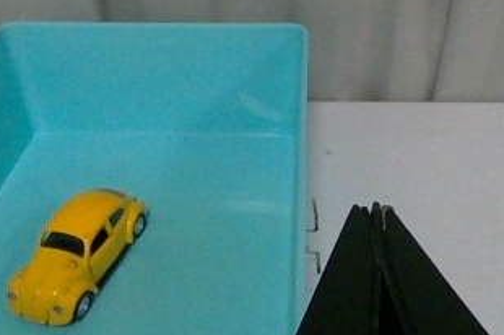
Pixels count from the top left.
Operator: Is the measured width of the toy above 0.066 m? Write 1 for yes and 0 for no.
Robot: 0
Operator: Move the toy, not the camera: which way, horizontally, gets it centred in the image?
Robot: Right.
